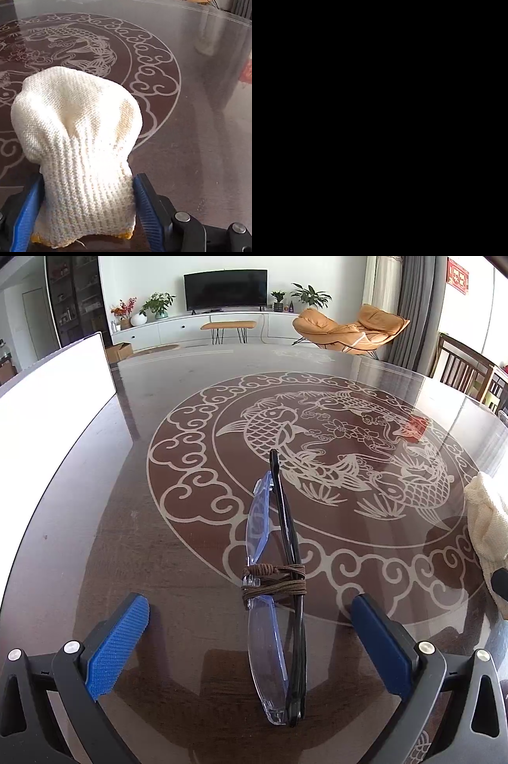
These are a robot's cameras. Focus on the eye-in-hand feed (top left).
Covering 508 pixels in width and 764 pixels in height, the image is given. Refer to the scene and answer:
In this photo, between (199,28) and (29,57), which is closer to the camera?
(29,57)

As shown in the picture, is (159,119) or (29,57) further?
(29,57)

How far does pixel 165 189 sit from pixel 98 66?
0.490ft

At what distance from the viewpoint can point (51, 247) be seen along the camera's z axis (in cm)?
10.0

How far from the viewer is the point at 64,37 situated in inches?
10.28

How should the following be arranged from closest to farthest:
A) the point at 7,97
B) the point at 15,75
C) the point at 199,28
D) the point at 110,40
1. the point at 7,97
2. the point at 15,75
3. the point at 110,40
4. the point at 199,28

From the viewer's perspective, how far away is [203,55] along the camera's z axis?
0.261 meters

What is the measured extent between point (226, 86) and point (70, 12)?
12.02 inches

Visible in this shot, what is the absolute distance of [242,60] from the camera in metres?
0.275

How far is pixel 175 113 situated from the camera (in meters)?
0.182

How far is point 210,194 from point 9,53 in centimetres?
28.6

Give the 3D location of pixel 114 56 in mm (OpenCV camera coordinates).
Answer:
(-11, -84, 233)

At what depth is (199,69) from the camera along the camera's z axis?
0.236m

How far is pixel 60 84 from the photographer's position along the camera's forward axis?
0.128 m

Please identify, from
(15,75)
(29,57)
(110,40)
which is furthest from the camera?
(110,40)

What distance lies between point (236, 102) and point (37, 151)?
0.208 m

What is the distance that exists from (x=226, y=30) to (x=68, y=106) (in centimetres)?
39.4

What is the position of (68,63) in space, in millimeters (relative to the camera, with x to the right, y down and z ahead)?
(-65, -73, 218)

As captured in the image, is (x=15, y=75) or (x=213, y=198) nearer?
(x=213, y=198)

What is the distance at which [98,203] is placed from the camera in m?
0.101

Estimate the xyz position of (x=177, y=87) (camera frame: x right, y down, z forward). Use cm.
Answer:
(5.5, -4.0, 20.7)

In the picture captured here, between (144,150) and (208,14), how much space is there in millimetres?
430

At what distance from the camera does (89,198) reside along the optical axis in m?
0.100
